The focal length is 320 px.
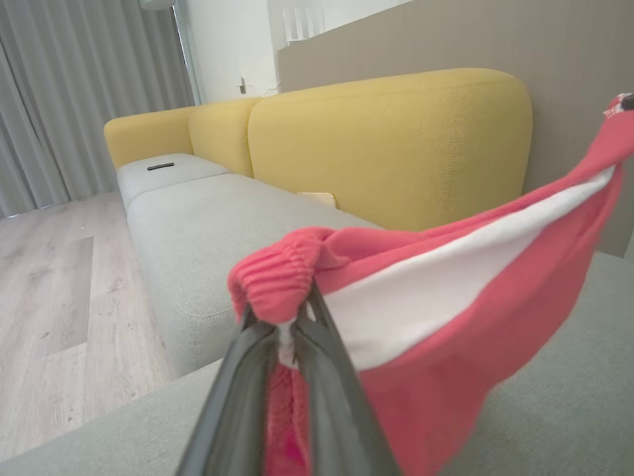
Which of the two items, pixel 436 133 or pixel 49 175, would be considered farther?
pixel 49 175

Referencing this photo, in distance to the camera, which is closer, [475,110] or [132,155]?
[475,110]

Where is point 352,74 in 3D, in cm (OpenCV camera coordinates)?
(13.9, -64.2, 130.8)

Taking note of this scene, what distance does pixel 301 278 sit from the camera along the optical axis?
0.278ft

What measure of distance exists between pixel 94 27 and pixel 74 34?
178 millimetres

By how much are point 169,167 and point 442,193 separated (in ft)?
5.17

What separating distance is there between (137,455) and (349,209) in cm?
83.4

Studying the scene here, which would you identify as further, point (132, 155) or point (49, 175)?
point (49, 175)

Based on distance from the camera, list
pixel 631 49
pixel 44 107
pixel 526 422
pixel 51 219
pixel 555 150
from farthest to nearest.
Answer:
pixel 44 107 → pixel 51 219 → pixel 555 150 → pixel 631 49 → pixel 526 422

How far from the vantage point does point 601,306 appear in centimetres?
44.1

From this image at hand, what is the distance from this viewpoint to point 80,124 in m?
2.86

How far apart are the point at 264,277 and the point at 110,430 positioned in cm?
38.1

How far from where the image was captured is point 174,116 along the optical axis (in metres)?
2.49

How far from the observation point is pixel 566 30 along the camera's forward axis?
2.396 ft

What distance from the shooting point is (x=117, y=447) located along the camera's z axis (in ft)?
0.97

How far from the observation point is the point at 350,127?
3.026 ft

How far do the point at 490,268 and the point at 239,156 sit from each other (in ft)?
5.49

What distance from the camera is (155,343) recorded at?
0.98 meters

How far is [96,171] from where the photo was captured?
3042 millimetres

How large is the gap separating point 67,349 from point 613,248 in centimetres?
165.0

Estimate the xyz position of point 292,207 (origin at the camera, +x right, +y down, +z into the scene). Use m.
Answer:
(-0.073, -0.092, 0.973)

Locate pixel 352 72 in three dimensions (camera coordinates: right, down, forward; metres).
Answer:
(0.137, -0.653, 1.314)

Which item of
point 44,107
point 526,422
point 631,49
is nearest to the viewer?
point 526,422
